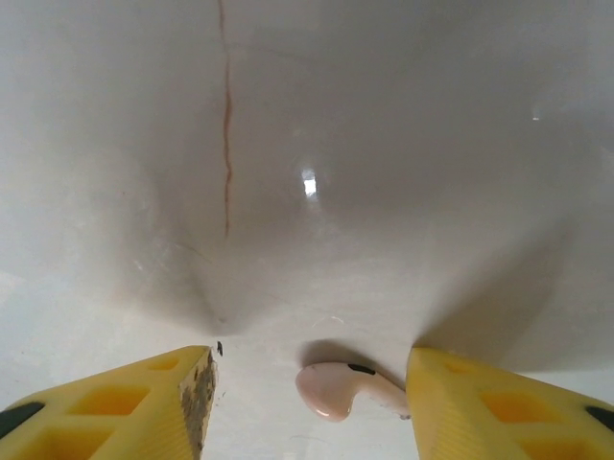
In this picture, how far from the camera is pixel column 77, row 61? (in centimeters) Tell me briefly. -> Pixel column 77, row 61 sits 5.7cm from the camera.
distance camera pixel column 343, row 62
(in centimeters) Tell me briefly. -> The distance from the camera to pixel column 343, row 62 is 5.1cm.
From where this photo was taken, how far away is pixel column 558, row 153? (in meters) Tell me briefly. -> Looking through the camera, pixel column 558, row 153 is about 0.054m away.
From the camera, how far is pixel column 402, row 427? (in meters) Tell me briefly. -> The camera is separated from pixel column 402, row 427 by 0.116m.
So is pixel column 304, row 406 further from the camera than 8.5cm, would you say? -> yes
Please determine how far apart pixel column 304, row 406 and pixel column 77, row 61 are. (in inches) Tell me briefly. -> The Euclidean distance from pixel column 304, row 406 to pixel column 77, row 61 measures 4.2in.
